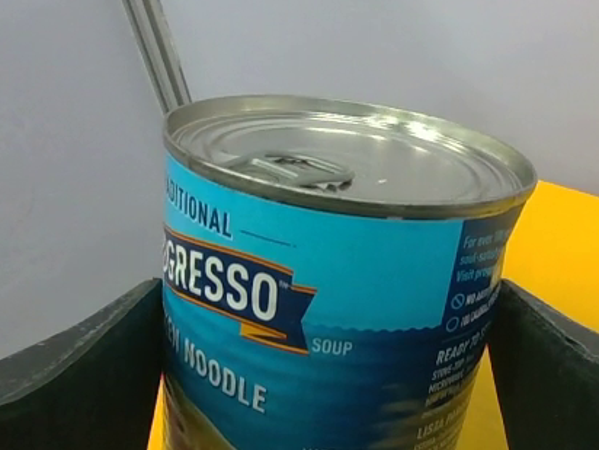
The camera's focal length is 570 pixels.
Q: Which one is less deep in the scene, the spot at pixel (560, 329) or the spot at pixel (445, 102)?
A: The spot at pixel (560, 329) is nearer the lens.
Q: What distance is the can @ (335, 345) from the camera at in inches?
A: It's roughly 4.0 inches from the lens.
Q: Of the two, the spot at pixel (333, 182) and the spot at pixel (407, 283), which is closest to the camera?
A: the spot at pixel (407, 283)
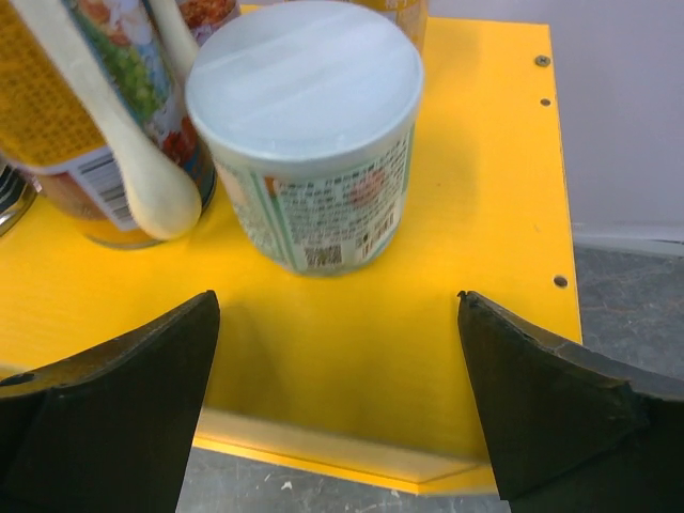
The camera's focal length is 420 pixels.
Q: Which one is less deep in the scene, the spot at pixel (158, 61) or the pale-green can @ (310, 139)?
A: The pale-green can @ (310, 139) is nearer the lens.
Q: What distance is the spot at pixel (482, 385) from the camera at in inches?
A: It's roughly 4.9 inches from the lens.
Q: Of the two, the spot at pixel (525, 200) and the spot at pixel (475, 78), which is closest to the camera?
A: the spot at pixel (525, 200)
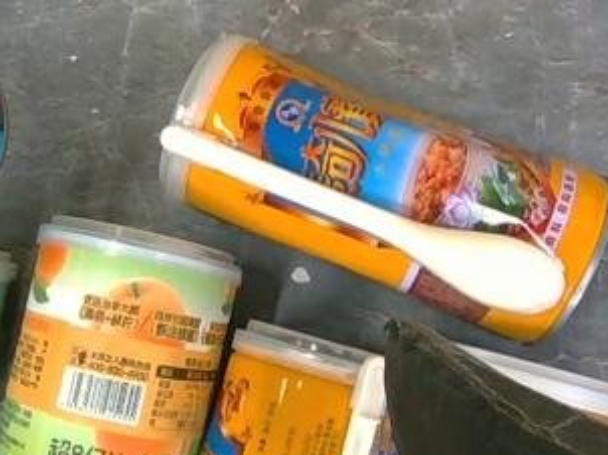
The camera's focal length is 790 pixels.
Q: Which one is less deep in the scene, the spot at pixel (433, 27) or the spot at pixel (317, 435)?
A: The spot at pixel (317, 435) is nearer the lens.
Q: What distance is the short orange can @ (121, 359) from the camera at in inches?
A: It's roughly 9.7 inches from the lens.
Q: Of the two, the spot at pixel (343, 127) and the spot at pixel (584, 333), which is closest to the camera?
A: the spot at pixel (343, 127)
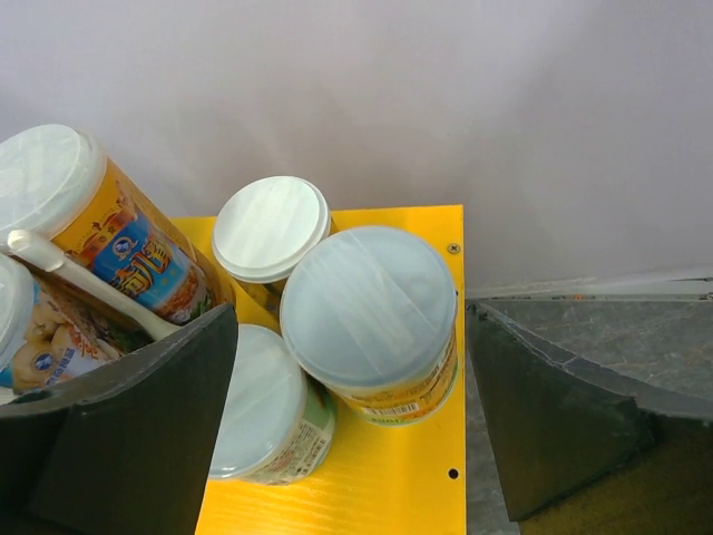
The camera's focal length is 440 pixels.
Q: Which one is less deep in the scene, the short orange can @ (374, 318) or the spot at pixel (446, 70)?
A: The short orange can @ (374, 318) is nearer the lens.
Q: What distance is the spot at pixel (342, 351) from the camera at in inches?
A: It's roughly 6.9 inches from the lens.
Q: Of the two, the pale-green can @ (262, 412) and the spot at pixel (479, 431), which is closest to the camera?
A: the pale-green can @ (262, 412)
